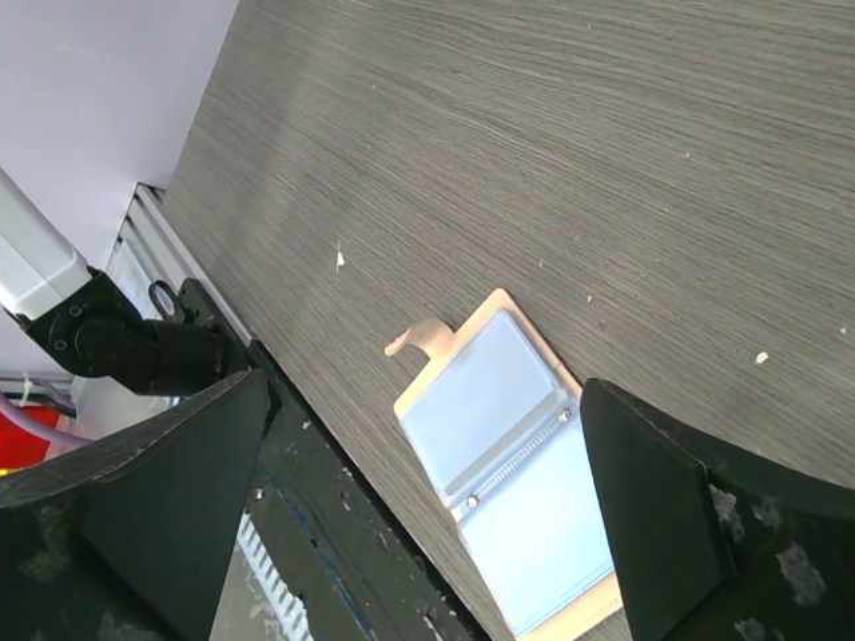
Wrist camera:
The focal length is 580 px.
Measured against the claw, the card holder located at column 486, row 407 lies right.
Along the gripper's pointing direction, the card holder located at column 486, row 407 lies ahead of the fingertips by 7.6 centimetres.
